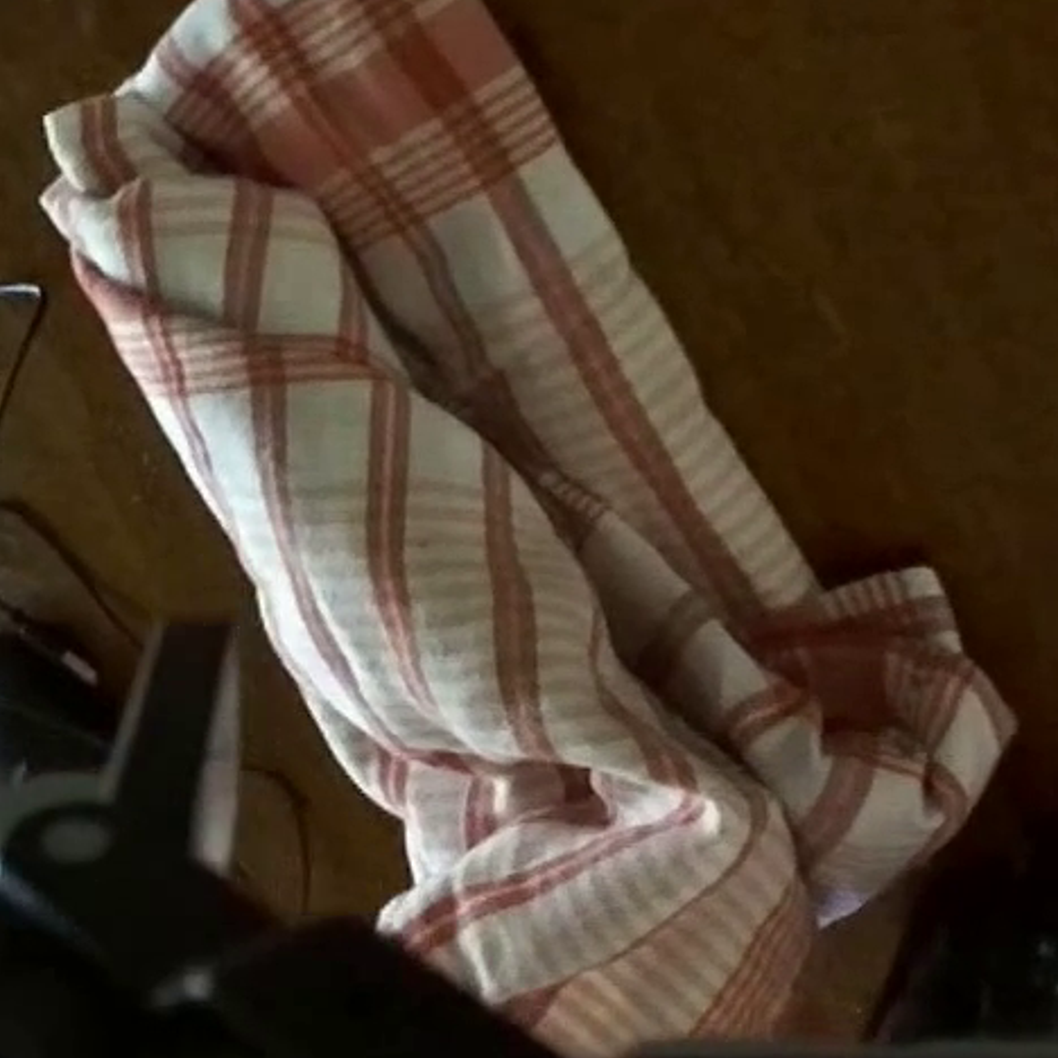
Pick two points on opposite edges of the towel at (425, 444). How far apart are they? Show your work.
True size ≈ 26.4 cm
Edges: (143, 71), (804, 945)
Size in pixels = √((804 − 143)² + (945 − 71)²) = 1096 px
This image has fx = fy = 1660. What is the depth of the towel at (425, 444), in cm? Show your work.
Depth = focal length × true size / size in pixels = 1660 × 26.4 / 1096 = 40.0 cm
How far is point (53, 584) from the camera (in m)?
0.564
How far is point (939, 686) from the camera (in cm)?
37.4
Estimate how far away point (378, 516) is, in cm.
37.5
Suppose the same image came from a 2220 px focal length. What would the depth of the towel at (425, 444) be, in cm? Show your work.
Depth = focal length × true size / size in pixels = 2220 × 26.4 / 1096 = 53.5 cm
